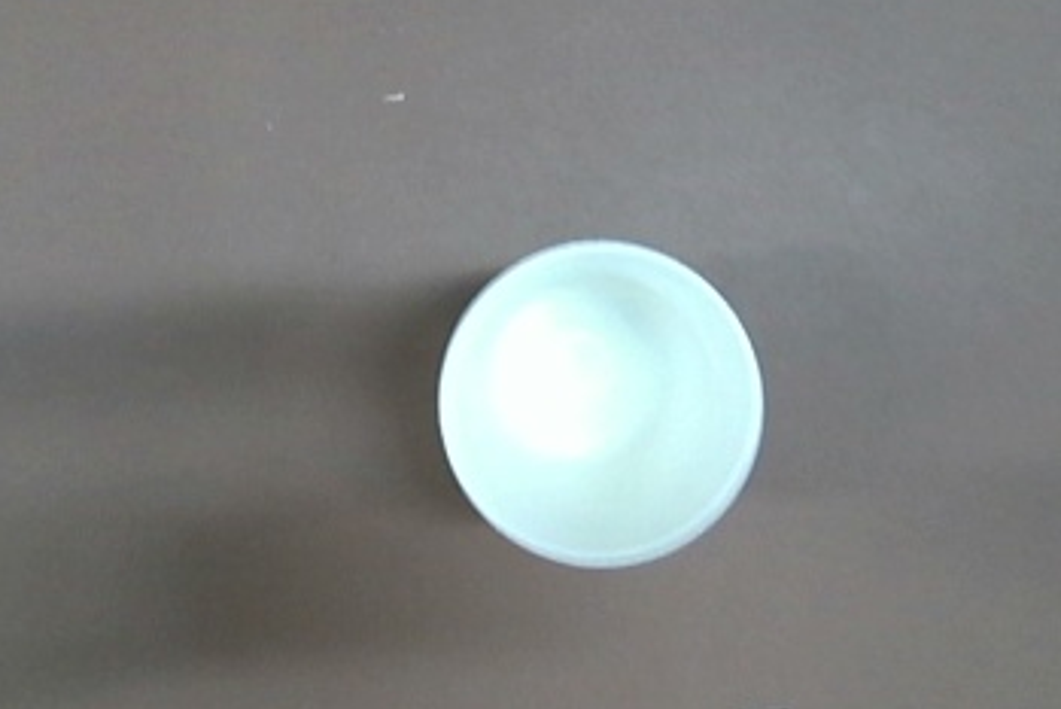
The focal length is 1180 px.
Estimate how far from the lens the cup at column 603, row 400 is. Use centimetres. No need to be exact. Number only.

35

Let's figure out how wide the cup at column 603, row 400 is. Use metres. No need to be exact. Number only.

0.08

